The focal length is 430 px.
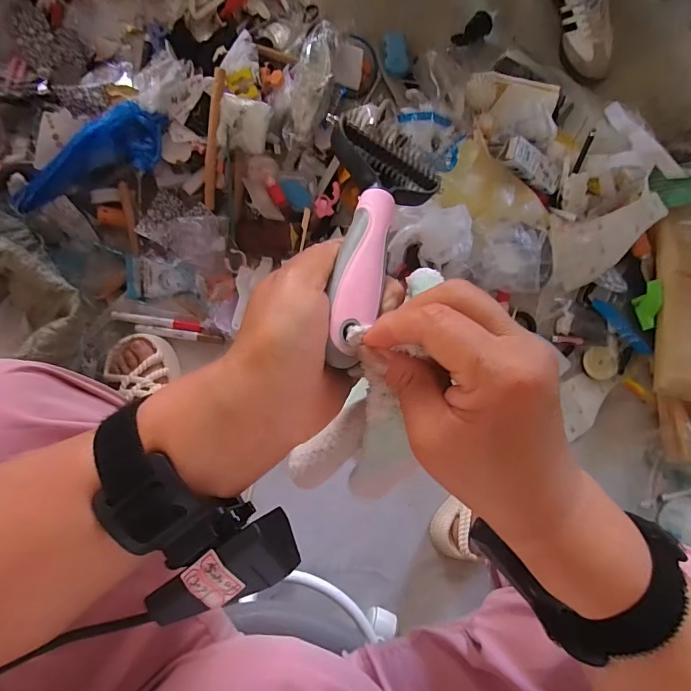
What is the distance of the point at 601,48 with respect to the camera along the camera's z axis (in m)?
0.765

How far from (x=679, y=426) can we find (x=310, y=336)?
0.788 m

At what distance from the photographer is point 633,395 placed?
73.9cm

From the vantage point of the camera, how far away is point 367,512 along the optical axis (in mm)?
722

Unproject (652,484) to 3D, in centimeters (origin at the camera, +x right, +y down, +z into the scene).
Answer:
(51.8, 23.5, 71.8)

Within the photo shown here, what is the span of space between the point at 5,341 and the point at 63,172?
0.941 feet

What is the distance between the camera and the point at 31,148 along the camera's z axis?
0.655 m

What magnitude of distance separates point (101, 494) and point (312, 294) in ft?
0.407

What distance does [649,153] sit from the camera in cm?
68.3

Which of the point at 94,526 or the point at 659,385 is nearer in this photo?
the point at 94,526

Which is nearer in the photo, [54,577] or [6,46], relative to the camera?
[54,577]

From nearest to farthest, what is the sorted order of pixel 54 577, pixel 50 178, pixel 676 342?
pixel 54 577 < pixel 50 178 < pixel 676 342

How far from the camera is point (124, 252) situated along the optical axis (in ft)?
2.234

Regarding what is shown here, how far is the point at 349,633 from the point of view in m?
0.461

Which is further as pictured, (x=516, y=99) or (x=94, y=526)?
(x=516, y=99)

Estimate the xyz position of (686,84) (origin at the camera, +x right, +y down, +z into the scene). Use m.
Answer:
(0.650, -0.498, 0.811)

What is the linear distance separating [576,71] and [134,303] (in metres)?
0.882

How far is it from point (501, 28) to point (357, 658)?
1062 mm

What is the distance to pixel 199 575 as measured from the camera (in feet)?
0.642

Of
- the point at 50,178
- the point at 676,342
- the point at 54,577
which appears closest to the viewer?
the point at 54,577

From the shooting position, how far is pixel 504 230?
685 millimetres

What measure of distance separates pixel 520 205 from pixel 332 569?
2.125 ft

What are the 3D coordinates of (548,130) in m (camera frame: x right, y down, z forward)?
(0.329, -0.349, 0.690)
